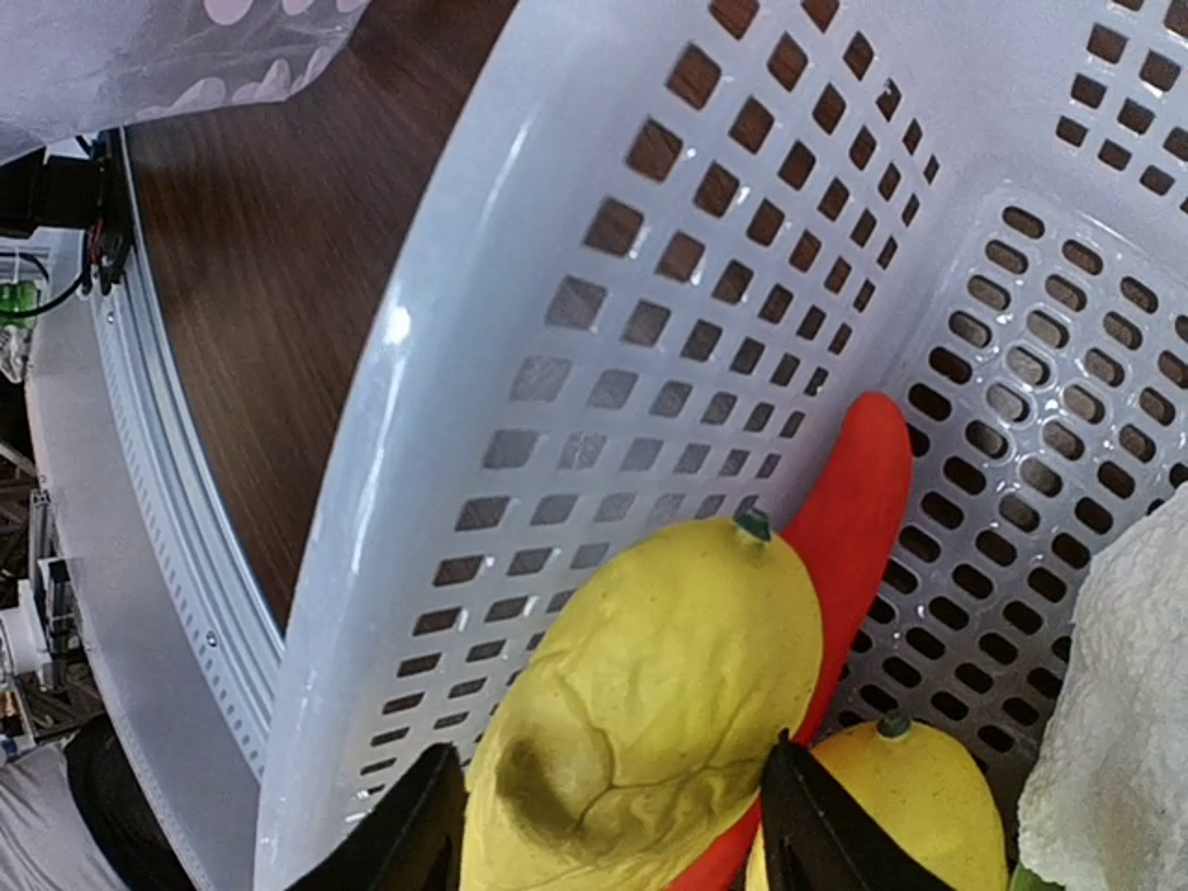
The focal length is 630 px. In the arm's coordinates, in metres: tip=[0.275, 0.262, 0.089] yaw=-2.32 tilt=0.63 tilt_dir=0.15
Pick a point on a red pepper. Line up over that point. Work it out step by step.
Red pepper: pixel (843, 533)
Where the gripper would land: (613, 778)
Error right in the picture ≈ 0.025 m
Error up in the picture ≈ 0.032 m
Picture right, in the arm's axes = (cos(yaw), sin(yaw)) = (cos(-2.32), sin(-2.32)) = (-0.681, -0.732)
Picture up, in the arm's axes = (-sin(yaw), cos(yaw)) = (0.732, -0.681)
Move = error right × picture right + error up × picture up = 0.025 × (-0.681, -0.732) + 0.032 × (0.732, -0.681) = (0.006, -0.040) m
Target = tip + move = (0.275, 0.262) + (0.006, -0.040) = (0.281, 0.222) m
Distance to move = √(0.006² + (-0.040)²) = 0.040 m
Lined up already (within 0.02 m)? 0.040 ≥ 0.02, so no
